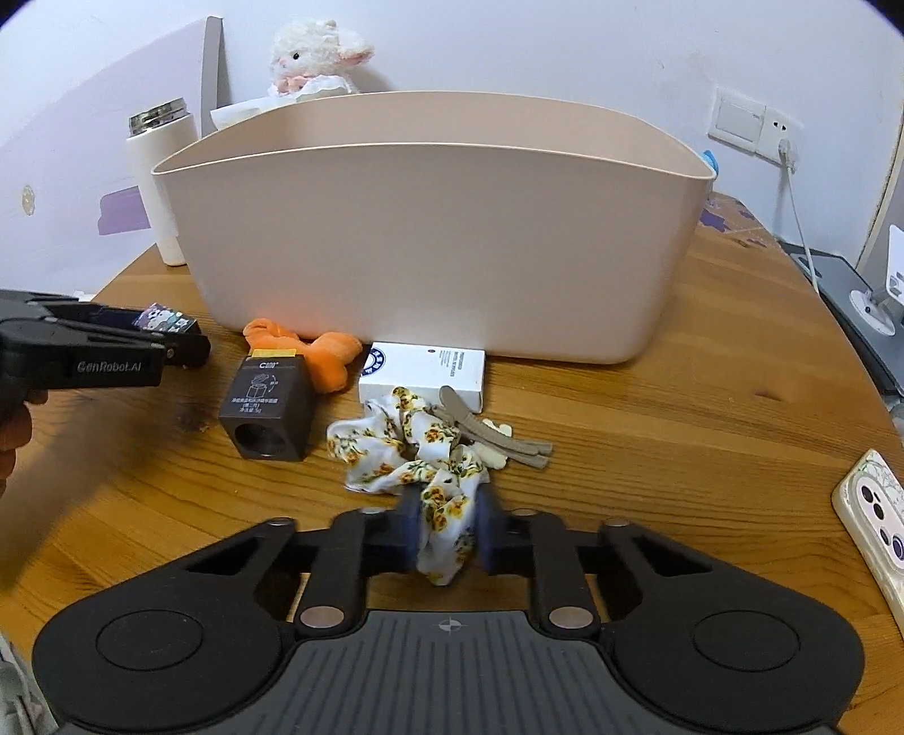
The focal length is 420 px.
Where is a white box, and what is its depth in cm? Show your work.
Position in the image: (422, 368)
Opposite edges: (362, 371), (482, 381)
Apparent size = √((482 − 362)² + (381 − 371)²) = 120 px
Real size ≈ 5.8 cm
Distance from the camera = focal length × real size / apparent size = 420 × 5.8 / 120 = 20.3 cm
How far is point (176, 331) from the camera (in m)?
0.202
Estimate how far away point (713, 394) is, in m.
0.212
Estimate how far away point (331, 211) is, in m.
0.158
